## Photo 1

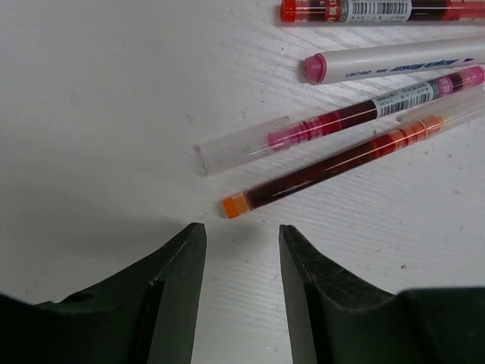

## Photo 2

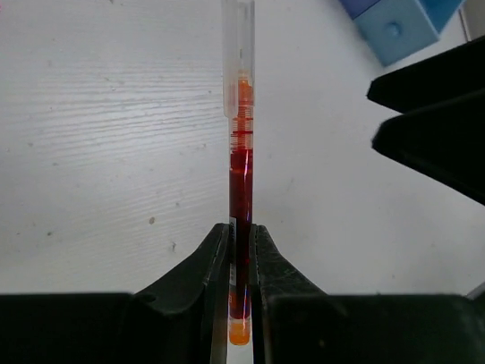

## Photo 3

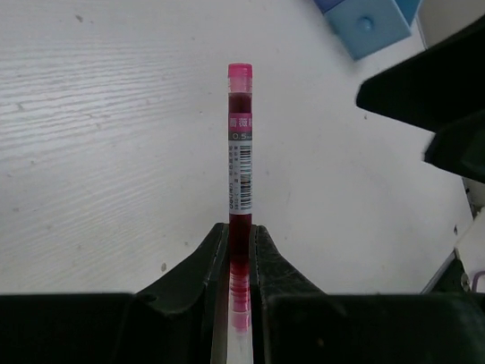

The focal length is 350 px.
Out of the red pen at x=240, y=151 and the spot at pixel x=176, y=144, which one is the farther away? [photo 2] the spot at pixel x=176, y=144
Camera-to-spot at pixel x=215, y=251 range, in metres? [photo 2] 0.107 m
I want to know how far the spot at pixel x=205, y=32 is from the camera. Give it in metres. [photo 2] 0.326 m
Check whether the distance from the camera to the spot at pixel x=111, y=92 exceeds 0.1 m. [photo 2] yes
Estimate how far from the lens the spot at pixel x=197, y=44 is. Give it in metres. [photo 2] 0.320 m
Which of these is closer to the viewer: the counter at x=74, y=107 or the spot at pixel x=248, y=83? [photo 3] the spot at pixel x=248, y=83
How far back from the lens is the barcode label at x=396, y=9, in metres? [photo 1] 0.157 m
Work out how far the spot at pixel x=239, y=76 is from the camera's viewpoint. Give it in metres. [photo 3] 0.133 m
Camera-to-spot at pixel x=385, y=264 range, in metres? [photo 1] 0.181 m
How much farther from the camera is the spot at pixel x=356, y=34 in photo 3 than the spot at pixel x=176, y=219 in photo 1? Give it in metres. 0.253 m
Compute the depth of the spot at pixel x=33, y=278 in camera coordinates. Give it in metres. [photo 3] 0.202 m
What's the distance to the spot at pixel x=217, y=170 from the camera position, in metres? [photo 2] 0.310 m
